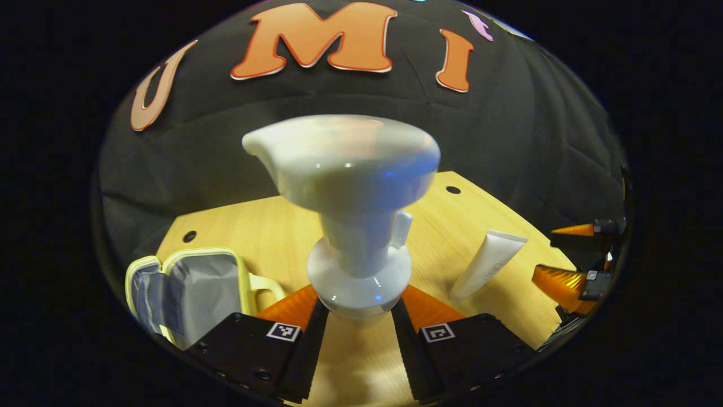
less depth (pixel (352, 331) vs the light wood table seen at (271, 226)): pixel (352, 331)
depth to pixel (470, 271): 208 mm
distance camera to pixel (243, 310): 175 mm
pixel (422, 109) vs pixel (325, 316) farther: pixel (422, 109)
range to pixel (323, 82): 339 mm
